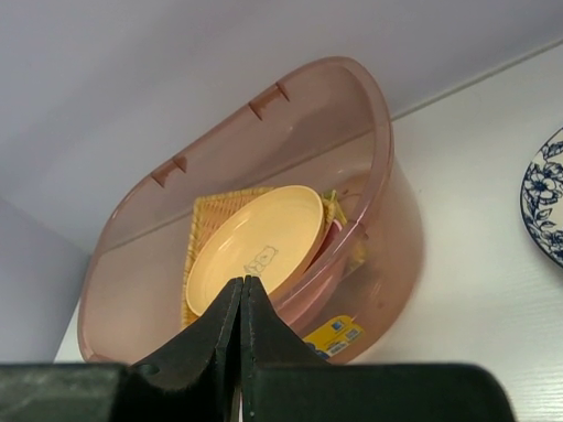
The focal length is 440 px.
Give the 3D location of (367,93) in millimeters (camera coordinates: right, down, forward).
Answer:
(79, -109, 412)

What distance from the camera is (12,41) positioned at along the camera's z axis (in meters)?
0.606

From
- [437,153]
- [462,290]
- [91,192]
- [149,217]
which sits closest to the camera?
[462,290]

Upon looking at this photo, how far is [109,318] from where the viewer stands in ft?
1.623

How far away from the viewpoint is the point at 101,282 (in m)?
0.534

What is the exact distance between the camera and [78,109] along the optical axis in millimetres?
686

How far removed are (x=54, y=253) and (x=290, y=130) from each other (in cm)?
65.6

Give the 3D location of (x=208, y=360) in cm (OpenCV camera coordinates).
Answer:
(-1.3, 2.8, 7.8)

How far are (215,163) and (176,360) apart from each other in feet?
1.755

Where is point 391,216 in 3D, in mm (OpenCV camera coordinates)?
(128, 7, 517)

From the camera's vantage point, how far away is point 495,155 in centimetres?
48.4

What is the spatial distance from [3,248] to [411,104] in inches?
31.70

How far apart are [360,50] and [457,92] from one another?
0.454 feet

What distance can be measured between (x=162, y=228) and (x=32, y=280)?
17.01 inches

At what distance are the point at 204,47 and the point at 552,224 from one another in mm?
462

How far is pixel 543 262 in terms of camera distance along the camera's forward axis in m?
0.382

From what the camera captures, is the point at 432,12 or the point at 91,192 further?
the point at 91,192

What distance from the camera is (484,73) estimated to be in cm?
58.0

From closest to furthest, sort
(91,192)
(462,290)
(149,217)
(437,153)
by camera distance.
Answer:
(462,290)
(437,153)
(149,217)
(91,192)

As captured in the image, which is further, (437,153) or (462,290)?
(437,153)

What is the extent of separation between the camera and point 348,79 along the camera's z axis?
0.478 m

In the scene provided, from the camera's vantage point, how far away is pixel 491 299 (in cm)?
38.7
